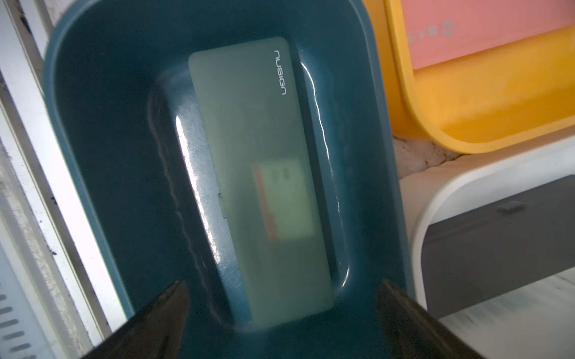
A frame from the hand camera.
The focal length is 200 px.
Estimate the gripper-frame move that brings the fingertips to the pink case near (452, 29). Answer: right: 12.3 cm, up: 11.4 cm and forward: 11.7 cm
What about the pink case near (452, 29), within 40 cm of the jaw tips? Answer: yep
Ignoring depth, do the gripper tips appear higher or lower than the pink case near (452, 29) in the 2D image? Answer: lower
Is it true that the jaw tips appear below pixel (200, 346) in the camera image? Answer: nope
